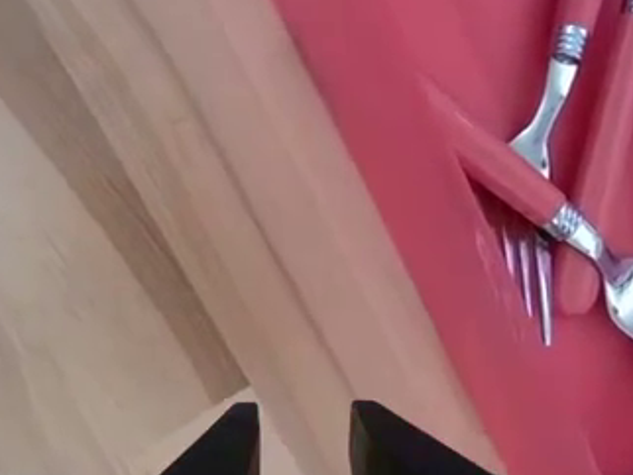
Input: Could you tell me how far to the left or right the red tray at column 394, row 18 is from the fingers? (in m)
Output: 0.032 to the right
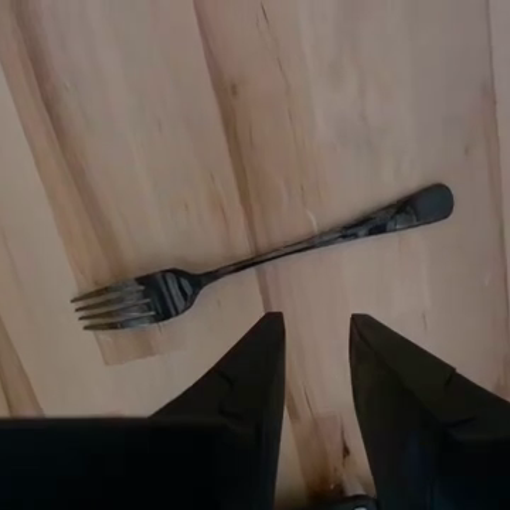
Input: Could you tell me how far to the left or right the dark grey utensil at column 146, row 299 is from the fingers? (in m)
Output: 0.080 to the left
